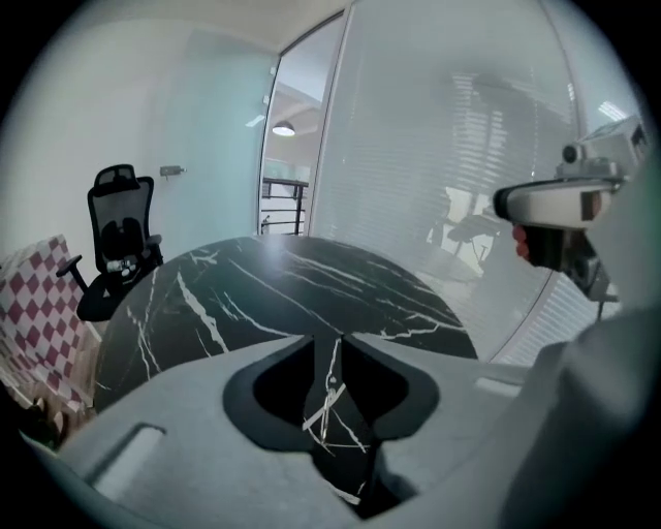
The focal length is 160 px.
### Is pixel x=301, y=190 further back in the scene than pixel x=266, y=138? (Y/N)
Y

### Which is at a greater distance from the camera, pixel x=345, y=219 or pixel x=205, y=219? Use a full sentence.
In terms of distance to the camera, between pixel x=345, y=219 and pixel x=205, y=219 the larger belongs to pixel x=205, y=219.

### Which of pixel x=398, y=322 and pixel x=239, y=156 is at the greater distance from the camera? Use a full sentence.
Of the pair pixel x=398, y=322 and pixel x=239, y=156, the one farther out is pixel x=239, y=156.

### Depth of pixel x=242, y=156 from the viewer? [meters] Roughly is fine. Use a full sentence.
From the viewpoint of this photo, pixel x=242, y=156 is 1.2 m away.

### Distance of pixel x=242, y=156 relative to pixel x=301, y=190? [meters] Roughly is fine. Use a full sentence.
The vector from pixel x=301, y=190 to pixel x=242, y=156 has a length of 1.0 m.

